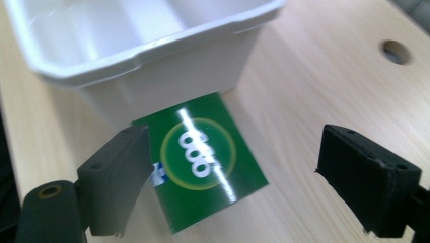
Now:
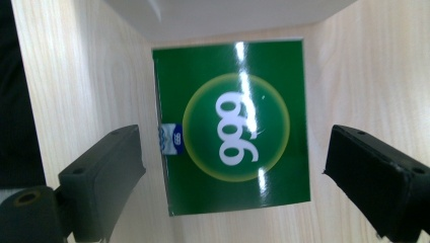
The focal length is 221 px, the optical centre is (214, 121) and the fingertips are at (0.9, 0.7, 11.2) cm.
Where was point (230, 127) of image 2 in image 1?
[195, 152]
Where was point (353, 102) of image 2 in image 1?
[281, 128]
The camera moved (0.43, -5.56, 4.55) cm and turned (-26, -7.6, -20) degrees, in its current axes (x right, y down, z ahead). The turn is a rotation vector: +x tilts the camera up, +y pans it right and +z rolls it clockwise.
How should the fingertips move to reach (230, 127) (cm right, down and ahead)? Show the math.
Match in image 1: (195, 152)
Lens distortion: small
Without the rotation = (195, 152) rotated by (26, 7.6, 20) degrees = (232, 48)
Disparity in y = 48 − 127 = -79 px
Pixels from centre = 48 − 121 = -73 px
Depth = (focal length × move down − pixels from centre × move ahead) ÷ disparity = (221 × (-5.56) − (-73) × 4.55) ÷ (-79) = (-1228.76 − (-332.15)) ÷ (-79) = -896.61 ÷ (-79) = 11.3 cm
Right of the camera = (x − centre x) × depth ÷ focal length = (230 − 214) × 11.3 ÷ 221 = 0.8 cm
Down from the camera = (y − centre y) × depth ÷ focal length = (127 − 121) × 11.3 ÷ 221 = 0.3 cm
From the fingertips = (right, down, depth) − fingertips = (0.8, 0.3, 11.3) − (0.9, 0.7, 11.2) = (-0.1, -0.4, 0.1) cm
Is that point where the fingertips would close? yes
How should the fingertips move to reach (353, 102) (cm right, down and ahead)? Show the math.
Match in image 1: (281, 128)
Lens distortion: small
Without the rotation = (281, 128) rotated by (26, 7.6, 20) degrees = (332, 54)
Disparity in y = 54 − 102 = -48 px
Pixels from centre = 54 − 121 = -67 px
Depth = (focal length × move down − pixels from centre × move ahead) ÷ disparity = (221 × (-5.56) − (-67) × 4.55) ÷ (-48) = (-1228.76 − (-304.85)) ÷ (-48) = -923.91 ÷ (-48) = 19.2 cm
Right of the camera = (x − centre x) × depth ÷ focal length = (353 − 214) × 19.2 ÷ 221 = 12.1 cm
Down from the camera = (y − centre y) × depth ÷ focal length = (102 − 121) × 19.2 ÷ 221 = -1.7 cm
From the fingertips = (right, down, depth) − fingertips = (12.1, -1.7, 19.2) − (0.9, 0.7, 11.2) = (11.2, -2.4, 8.0) cm
Is that point where the fingertips would close? no
